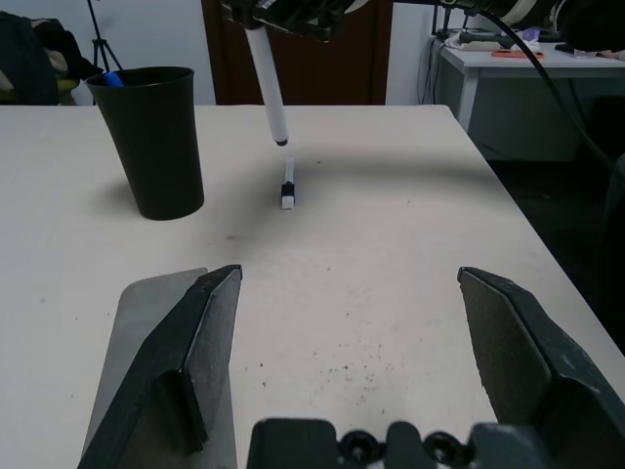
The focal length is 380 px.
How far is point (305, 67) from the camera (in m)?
1.957
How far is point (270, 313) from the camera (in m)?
0.236
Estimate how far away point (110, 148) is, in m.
0.495
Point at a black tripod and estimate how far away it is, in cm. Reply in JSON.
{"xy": [101, 44], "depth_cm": 196.7}
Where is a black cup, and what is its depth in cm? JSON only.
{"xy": [148, 114], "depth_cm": 27.8}
